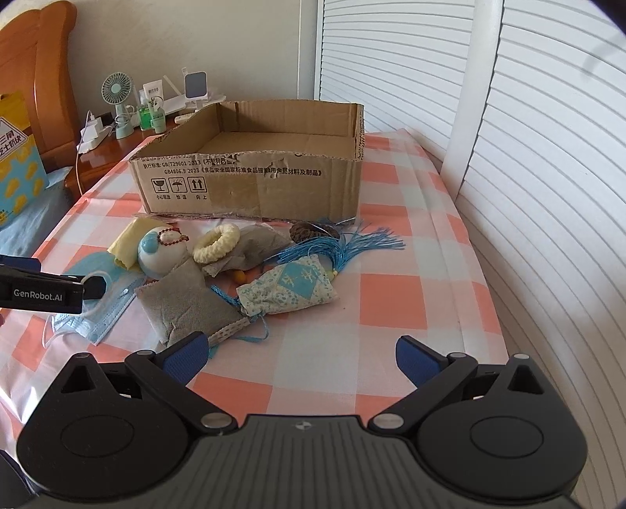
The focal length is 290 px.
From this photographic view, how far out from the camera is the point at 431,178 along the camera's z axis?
38.8 cm

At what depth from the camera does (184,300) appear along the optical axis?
0.212m

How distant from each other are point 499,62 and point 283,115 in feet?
1.167

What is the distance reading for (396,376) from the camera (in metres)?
0.190

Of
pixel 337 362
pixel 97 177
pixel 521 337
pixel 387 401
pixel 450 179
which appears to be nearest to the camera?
pixel 387 401

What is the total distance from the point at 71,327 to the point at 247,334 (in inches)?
6.89

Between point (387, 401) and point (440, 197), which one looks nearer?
point (387, 401)

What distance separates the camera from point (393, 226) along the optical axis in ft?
0.997

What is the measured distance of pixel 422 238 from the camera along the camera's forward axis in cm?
29.1

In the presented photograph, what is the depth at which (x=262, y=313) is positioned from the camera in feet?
0.709

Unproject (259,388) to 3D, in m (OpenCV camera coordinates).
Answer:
(-0.029, 0.082, 0.186)

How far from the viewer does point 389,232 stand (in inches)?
11.76

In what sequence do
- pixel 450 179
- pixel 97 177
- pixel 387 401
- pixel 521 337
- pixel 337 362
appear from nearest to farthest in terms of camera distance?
pixel 387 401 < pixel 337 362 < pixel 521 337 < pixel 450 179 < pixel 97 177

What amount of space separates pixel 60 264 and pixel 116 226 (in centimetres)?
9.2

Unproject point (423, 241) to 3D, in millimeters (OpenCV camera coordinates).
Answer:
(127, -28, 288)

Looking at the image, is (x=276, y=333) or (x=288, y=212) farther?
(x=288, y=212)

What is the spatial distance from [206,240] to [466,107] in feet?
1.270

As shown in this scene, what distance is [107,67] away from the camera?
66.6 centimetres

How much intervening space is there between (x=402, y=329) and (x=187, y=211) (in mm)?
259

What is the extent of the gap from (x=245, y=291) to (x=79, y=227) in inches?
11.72

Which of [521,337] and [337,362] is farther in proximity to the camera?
[521,337]

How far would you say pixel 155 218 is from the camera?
0.320 meters

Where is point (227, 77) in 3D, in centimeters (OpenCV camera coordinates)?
(-27.2, -69.2, 86.9)
